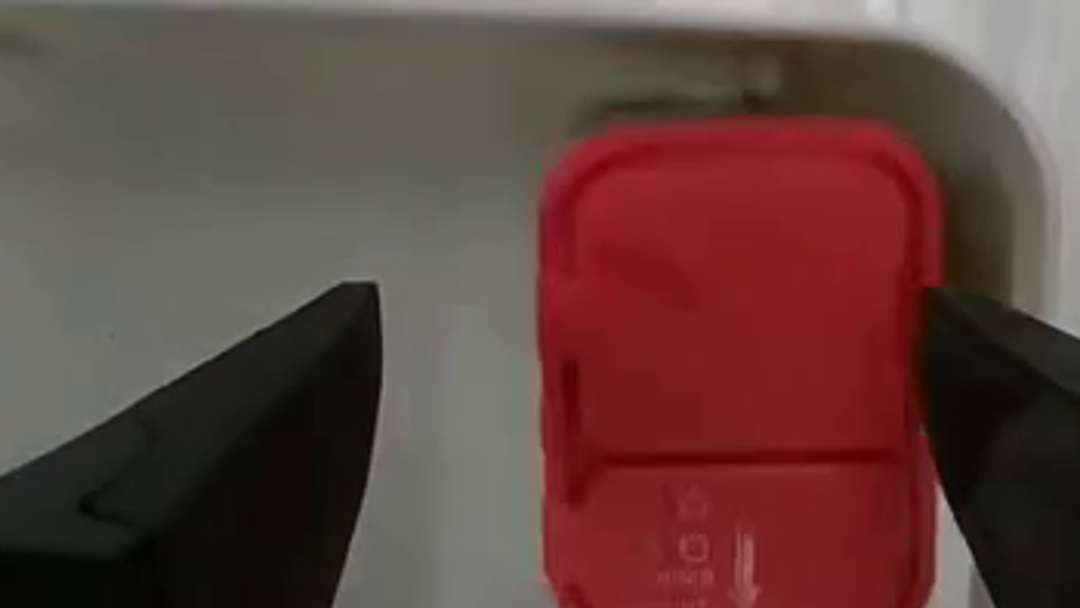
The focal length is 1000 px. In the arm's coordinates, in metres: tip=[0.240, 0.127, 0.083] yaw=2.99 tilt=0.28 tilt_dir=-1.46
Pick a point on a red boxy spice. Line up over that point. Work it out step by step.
Red boxy spice: at (739, 381)
Spot straight below the gripper: (657, 334)
Error right in the image ≈ 0.009 m
Error up in the image ≈ -0.006 m
Image right, in the arm's axes = (cos(yaw), sin(yaw)) = (cos(2.99), sin(2.99)) = (-0.989, 0.151)
Image up, in the arm's axes = (-sin(yaw), cos(yaw)) = (-0.151, -0.989)
Move = error right · image right + error up · image up = 0.009 · (-0.989, 0.151) + (-0.006) · (-0.151, -0.989) = (-0.008, 0.007) m
New position = tip + move = (0.240, 0.127) + (-0.008, 0.007) = (0.232, 0.134) m
Distance to move = √((-0.008)² + 0.007²) = 0.011 m
Lined up before the move (within 0.02 m)? 0.011 < 0.02, so yes
